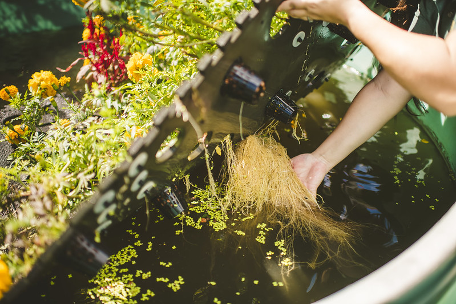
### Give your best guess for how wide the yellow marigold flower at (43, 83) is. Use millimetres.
61 millimetres.

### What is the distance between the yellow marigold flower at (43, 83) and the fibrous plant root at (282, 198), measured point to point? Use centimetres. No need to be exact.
55 centimetres.

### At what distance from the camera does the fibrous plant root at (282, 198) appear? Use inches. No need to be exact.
28 inches.

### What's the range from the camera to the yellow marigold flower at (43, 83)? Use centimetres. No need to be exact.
72 centimetres.

